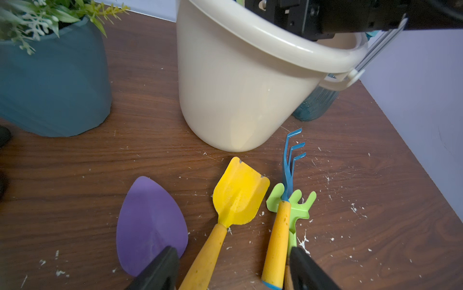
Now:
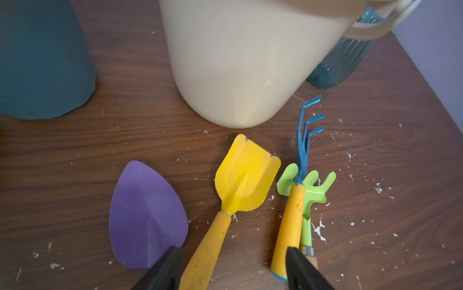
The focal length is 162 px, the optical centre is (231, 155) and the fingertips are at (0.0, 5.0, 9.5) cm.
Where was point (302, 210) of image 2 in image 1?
[288, 224]
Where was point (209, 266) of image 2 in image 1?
[207, 272]
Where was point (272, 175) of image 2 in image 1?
[262, 193]
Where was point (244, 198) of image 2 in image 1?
[238, 213]
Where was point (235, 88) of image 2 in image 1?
[235, 120]
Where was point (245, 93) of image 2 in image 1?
[242, 124]
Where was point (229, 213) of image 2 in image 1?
[225, 225]
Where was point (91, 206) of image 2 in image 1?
[99, 216]
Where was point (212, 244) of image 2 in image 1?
[211, 252]
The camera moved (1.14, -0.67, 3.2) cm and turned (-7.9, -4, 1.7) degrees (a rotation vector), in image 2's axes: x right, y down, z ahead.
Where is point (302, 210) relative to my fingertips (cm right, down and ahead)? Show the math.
In image 1: (288, 224)
Lens distortion: small, but non-square pixels can throw off triangulation
Depth ≈ 19.5 cm
Right of the camera ≈ 8.5 cm
Down from the camera ≈ 6.1 cm
Offset = (right, down, depth) − fingertips = (8.5, 6.1, 19.5) − (0.0, 5.0, 9.5) = (8.5, 1.1, 10.0) cm
Between the fingers? no
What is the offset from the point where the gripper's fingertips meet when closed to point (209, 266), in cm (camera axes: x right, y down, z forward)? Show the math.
In image 1: (207, 272)
Lens distortion: small
Without the rotation = (207, 272) rotated by (7.9, 4, -1.7) degrees = (223, 241)
Parallax in y = 241 − 266 = -25 px
Pixels from centre = 241 − 155 = 86 px
Depth = (focal length × move down − pixels from centre × move ahead) / parallax = (162 × (-0.67) − 86 × 3.2) / (-25) = (-108.54 − 275.2) / (-25) = -383.74 / (-25) = 15.3 cm
Right of the camera ≈ -2.1 cm
Down from the camera ≈ 9.7 cm
Offset = (right, down, depth) − fingertips = (-2.1, 9.7, 15.3) − (0.0, 5.0, 9.5) = (-2.1, 4.7, 5.8) cm
Between the fingers? no
